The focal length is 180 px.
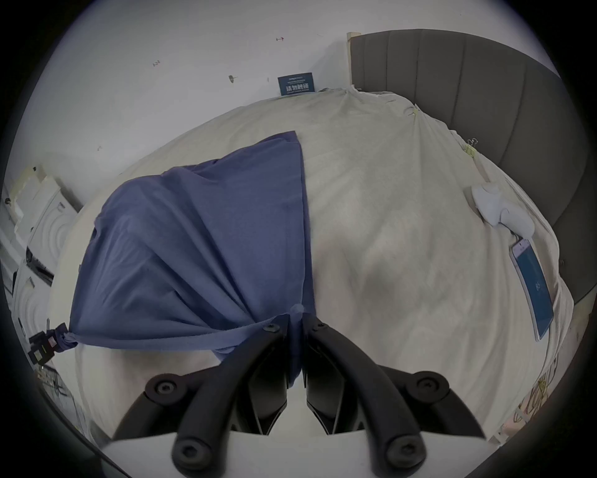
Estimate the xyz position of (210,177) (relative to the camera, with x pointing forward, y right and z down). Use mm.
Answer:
(255, -144, -101)

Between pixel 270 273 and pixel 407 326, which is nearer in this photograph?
pixel 407 326

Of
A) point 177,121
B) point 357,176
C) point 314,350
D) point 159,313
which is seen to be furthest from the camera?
point 177,121

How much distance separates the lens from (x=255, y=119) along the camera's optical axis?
0.459 meters

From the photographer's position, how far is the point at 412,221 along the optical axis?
170 mm

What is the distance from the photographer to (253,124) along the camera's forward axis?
0.422 metres

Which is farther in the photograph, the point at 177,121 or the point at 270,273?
the point at 177,121

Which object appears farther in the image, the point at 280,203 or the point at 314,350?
the point at 280,203

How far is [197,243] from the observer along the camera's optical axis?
185mm

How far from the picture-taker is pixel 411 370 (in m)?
0.100

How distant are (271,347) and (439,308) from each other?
15.1 centimetres

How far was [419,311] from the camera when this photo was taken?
4.90 inches

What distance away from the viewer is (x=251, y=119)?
18.56 inches

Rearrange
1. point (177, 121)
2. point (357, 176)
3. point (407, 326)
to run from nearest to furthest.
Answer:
point (407, 326)
point (357, 176)
point (177, 121)

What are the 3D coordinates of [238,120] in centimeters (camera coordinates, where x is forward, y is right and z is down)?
(50.5, -21.0, -41.6)

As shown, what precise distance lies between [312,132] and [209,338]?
1.218 ft

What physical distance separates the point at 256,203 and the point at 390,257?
16.8 centimetres

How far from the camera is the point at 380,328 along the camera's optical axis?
0.414 feet

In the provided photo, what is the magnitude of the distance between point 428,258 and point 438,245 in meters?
0.022

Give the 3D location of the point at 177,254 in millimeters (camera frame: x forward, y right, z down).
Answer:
(176, -143, 17)

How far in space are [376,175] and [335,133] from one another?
149 mm

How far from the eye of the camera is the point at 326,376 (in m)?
0.064

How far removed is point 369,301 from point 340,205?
0.110 m
